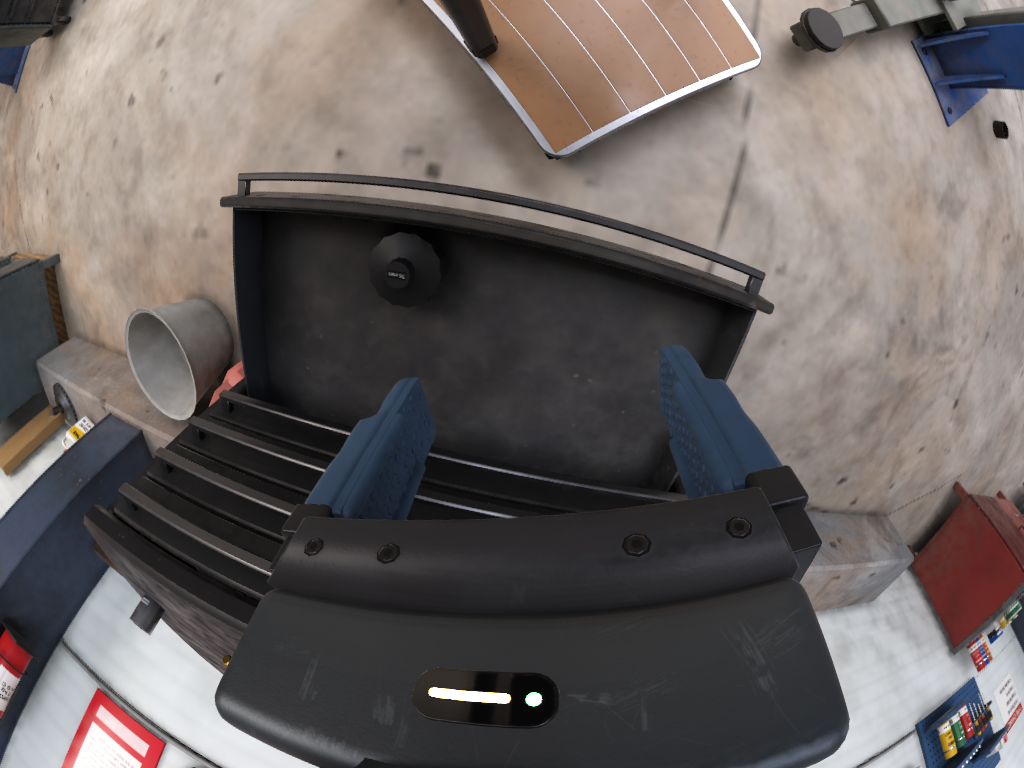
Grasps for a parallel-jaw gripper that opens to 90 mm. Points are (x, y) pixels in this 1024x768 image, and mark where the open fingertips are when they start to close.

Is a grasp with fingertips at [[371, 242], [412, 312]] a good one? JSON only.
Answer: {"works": true}

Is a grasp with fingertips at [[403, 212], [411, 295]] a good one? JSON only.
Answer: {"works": false, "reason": "slips"}

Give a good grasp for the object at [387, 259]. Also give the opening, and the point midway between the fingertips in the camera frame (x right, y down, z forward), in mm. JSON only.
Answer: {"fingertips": [[379, 238], [437, 296]], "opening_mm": 90, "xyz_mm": [-109, -123, 384]}

